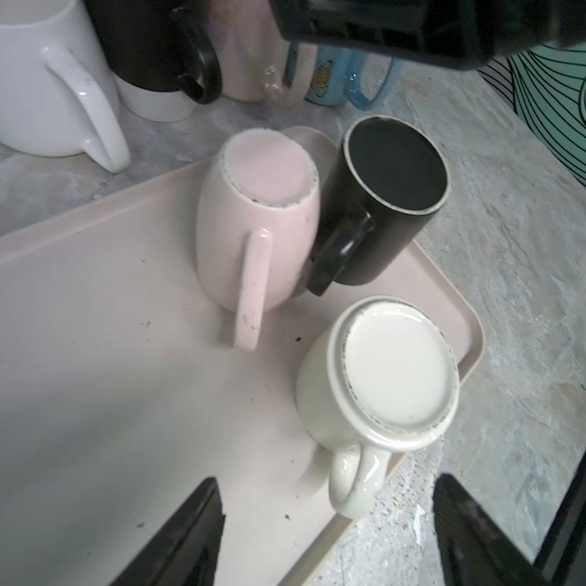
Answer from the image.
A curtain is raised over the photo from its bottom edge. Which of the black mug seen at column 387, row 223 or the cream mug seen at column 392, row 370 gets covered first?
The cream mug

From the camera's view, to catch the pink mug seen at column 250, row 243 before it topples sideways into the cream mug seen at column 392, row 370, put the support on its left or right side?
Right

Going to the pink mug seen at column 250, row 243 after the black mug seen at column 387, row 223, would the gripper head left or right?
Left

